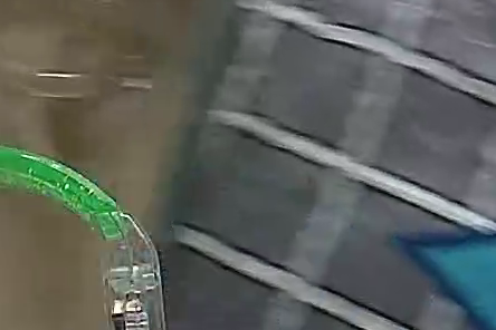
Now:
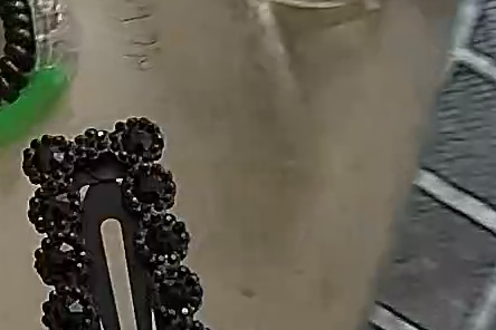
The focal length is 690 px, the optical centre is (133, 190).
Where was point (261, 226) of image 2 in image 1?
[53, 293]
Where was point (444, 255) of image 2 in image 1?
[223, 311]
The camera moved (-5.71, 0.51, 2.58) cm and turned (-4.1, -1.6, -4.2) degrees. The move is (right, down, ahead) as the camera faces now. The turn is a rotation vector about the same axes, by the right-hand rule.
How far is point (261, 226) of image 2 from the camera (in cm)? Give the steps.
In image 1: (53, 293)
Lens distortion: small
With the camera's turn undone = (53, 293) rotated by (4.1, 1.6, 4.2) degrees = (68, 237)
Disparity in x = 68 - 261 = -193 px
Pixels from centre = 68 - 133 = -65 px
Depth = (focal length * move right - pixels from centre * move ahead) / disparity = (690 * (-5.71) - (-65) * 2.58) / (-193) = (-3939.9 - (-167.7)) / (-193) = -3772.2 / (-193) = 19.5 cm
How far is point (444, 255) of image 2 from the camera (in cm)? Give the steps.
In image 1: (223, 311)
Lens distortion: too large to triangulate
Estimated depth ≈ 17.8 cm
